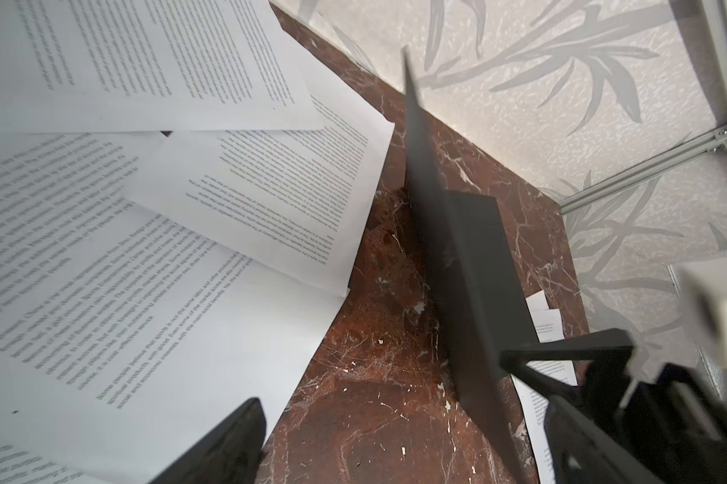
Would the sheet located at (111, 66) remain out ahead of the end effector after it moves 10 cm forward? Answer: yes
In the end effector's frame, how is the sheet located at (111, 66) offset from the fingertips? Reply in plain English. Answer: In the gripper frame, the offset from the fingertips to the sheet located at (111, 66) is 26.0 cm to the left, 11.3 cm up and 24.0 cm forward.
